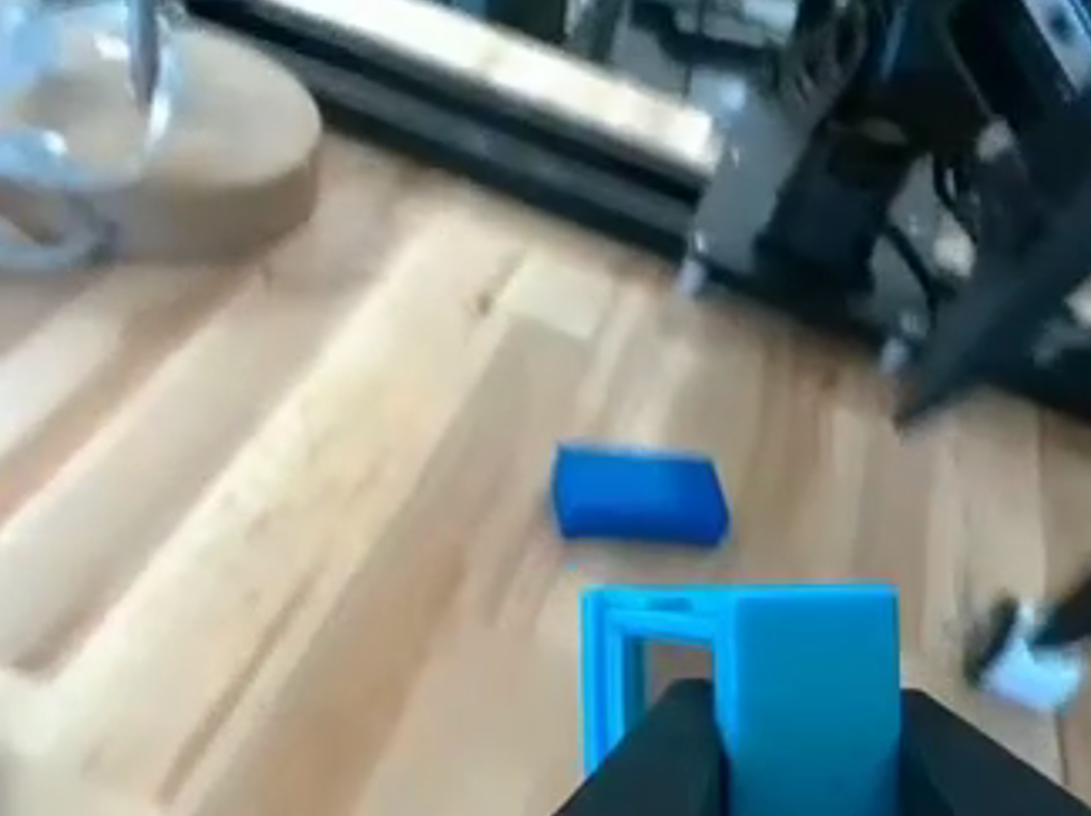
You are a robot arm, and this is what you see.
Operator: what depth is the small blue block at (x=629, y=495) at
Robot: approx. 40.4 centimetres
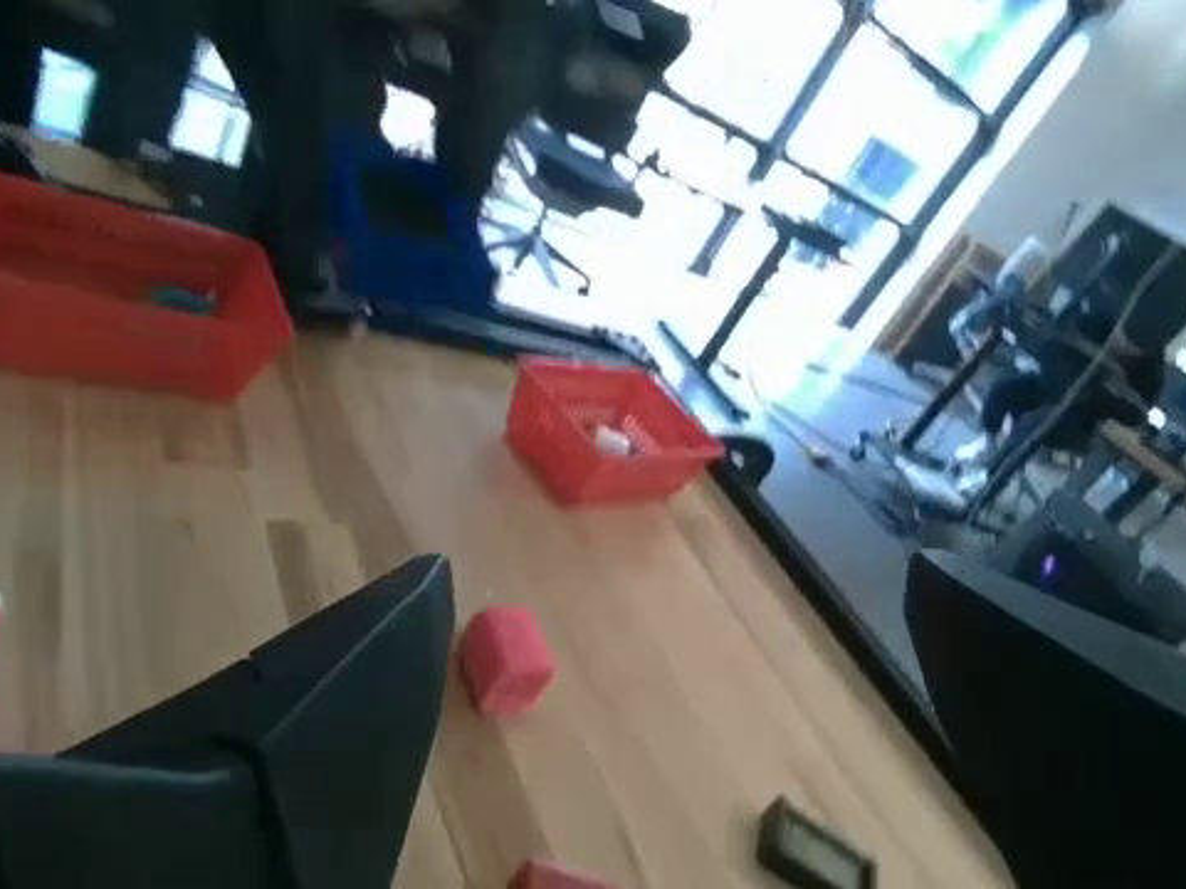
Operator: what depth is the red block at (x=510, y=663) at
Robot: approx. 37.3 centimetres
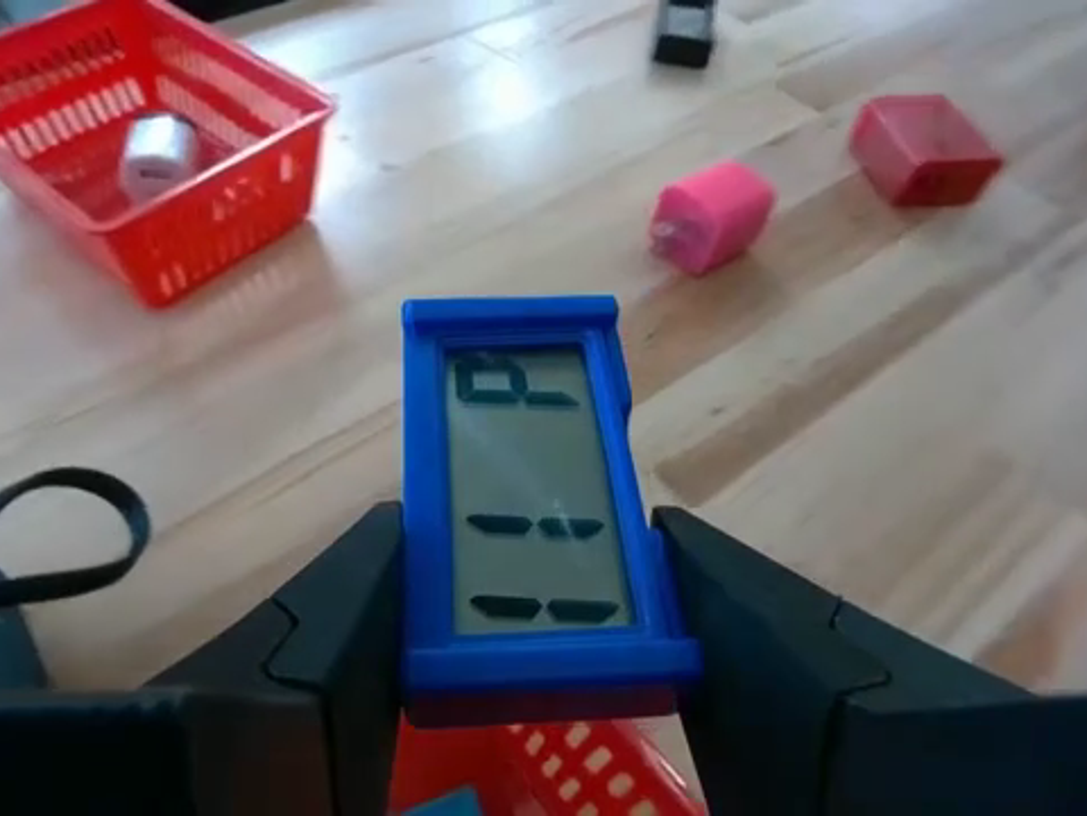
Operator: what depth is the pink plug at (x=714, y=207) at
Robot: approx. 30.2 centimetres
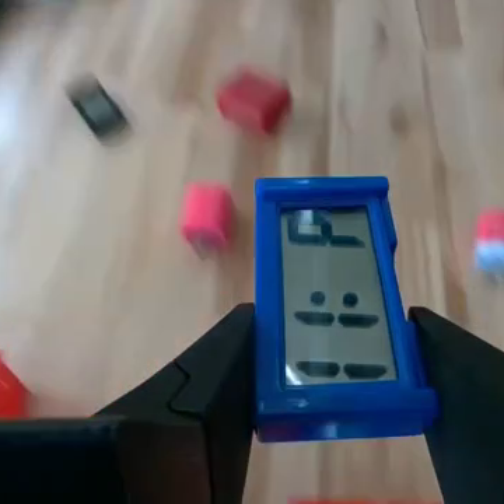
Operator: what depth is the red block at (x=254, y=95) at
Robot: approx. 41.7 centimetres
